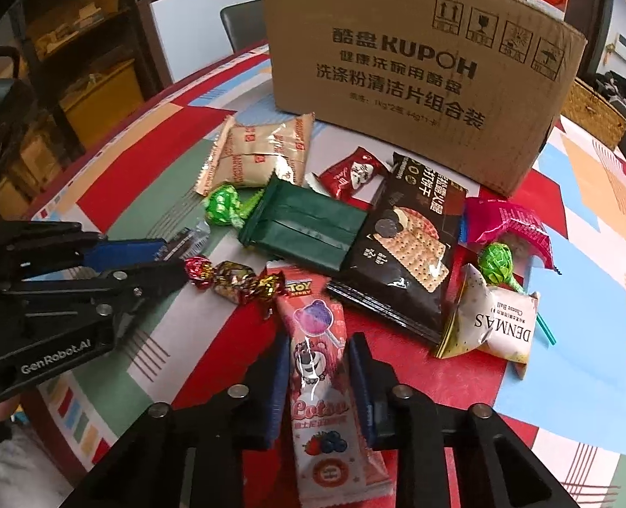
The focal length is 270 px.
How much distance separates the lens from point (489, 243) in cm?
13.2

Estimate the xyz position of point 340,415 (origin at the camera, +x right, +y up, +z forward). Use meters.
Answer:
(0.011, -0.065, 0.095)

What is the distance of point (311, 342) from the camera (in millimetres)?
116

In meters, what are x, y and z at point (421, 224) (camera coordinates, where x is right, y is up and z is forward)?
(0.061, 0.017, 0.143)

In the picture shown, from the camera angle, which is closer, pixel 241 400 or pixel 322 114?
pixel 241 400

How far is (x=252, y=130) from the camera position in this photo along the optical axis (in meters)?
0.17

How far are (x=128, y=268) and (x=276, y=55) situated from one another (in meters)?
0.21

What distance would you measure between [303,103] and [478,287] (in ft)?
0.69

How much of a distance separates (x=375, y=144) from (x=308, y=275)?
0.14 meters

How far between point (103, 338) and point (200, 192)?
133 millimetres

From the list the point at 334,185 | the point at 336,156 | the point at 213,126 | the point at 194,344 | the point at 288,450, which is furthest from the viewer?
the point at 213,126

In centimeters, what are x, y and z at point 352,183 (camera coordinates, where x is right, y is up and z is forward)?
(2.5, 4.5, 16.9)

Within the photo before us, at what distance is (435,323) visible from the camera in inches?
4.66

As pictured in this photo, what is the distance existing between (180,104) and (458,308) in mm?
386

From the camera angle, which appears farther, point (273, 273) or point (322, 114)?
point (322, 114)

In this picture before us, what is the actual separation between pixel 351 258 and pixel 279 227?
4.1 centimetres

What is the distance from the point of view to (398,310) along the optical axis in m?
0.12

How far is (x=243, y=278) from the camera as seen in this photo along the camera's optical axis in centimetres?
13.6

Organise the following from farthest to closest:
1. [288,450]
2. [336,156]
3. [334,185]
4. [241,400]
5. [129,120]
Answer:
[129,120] > [336,156] > [334,185] > [288,450] > [241,400]

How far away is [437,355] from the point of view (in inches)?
4.61

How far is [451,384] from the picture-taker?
0.369 feet

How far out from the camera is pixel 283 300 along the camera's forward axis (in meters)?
0.13

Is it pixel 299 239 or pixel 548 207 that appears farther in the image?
pixel 548 207
